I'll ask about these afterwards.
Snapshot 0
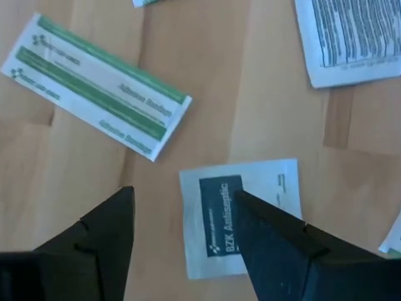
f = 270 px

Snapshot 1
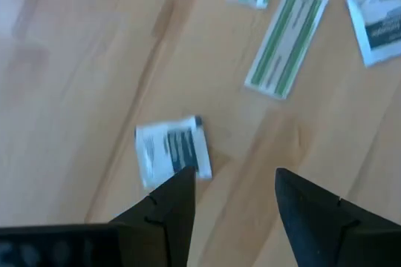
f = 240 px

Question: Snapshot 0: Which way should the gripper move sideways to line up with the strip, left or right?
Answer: left

